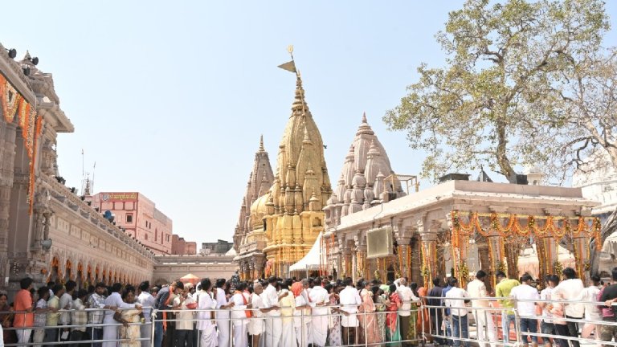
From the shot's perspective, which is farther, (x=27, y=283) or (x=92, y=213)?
(x=92, y=213)

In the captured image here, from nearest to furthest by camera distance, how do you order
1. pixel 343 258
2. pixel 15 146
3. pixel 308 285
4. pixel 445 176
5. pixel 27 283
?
1. pixel 27 283
2. pixel 308 285
3. pixel 15 146
4. pixel 445 176
5. pixel 343 258

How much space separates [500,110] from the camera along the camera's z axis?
21062 millimetres

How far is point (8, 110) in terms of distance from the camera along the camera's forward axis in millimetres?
13023

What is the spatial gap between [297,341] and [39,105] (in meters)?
10.2

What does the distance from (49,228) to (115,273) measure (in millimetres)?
20048

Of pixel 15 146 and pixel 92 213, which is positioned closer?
pixel 15 146

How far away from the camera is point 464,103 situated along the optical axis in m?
22.0

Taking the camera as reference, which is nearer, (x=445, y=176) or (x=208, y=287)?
(x=208, y=287)

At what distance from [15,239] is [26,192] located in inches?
52.7

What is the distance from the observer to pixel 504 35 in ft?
72.9

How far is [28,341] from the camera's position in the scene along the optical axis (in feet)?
33.0

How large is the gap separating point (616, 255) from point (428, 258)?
63.3 feet

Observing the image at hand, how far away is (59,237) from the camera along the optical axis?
2073 centimetres

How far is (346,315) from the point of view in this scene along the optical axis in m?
11.4

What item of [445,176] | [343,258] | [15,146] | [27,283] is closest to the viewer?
[27,283]

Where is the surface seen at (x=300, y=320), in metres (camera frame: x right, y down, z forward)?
(-0.19, 3.26, 11.80)

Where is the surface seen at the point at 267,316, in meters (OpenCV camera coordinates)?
(-0.85, 2.94, 10.95)

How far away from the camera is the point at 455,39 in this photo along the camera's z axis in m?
23.1

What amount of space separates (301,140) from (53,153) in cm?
3738

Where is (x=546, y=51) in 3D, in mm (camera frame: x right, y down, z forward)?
(9482, -4845, 21250)

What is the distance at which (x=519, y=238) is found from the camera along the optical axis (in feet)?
60.4

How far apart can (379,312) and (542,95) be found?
13511 millimetres
